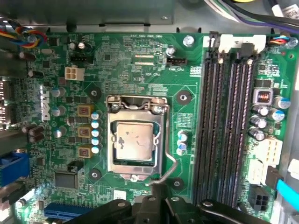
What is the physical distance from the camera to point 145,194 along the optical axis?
0.162 metres

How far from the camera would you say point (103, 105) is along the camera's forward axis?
0.154m

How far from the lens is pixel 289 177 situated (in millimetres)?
155

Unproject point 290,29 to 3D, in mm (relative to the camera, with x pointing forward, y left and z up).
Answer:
(120, -92, 56)

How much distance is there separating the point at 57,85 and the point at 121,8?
8.4 centimetres

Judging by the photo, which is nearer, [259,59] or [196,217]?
[196,217]

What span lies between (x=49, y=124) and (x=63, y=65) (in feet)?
0.175

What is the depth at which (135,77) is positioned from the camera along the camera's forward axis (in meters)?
0.148

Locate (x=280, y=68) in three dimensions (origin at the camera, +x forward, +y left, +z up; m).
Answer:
(0.133, -0.095, 0.033)

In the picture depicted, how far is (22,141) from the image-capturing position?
16.1 centimetres

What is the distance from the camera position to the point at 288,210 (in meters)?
0.159

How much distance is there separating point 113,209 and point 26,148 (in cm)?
12.3

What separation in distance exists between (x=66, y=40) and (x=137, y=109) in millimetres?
81

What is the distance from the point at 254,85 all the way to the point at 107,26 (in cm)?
12.5

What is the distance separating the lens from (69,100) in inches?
6.18

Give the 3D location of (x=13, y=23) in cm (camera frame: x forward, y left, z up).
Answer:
(14.0, 10.4, 7.0)

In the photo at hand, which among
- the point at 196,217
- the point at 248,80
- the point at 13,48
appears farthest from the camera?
the point at 13,48

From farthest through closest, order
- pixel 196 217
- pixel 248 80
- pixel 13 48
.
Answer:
pixel 13 48 → pixel 248 80 → pixel 196 217

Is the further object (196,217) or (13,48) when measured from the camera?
(13,48)

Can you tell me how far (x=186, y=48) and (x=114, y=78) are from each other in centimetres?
6.1

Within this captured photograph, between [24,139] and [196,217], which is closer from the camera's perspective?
[196,217]

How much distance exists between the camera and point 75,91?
6.14 inches

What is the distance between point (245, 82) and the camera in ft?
0.432
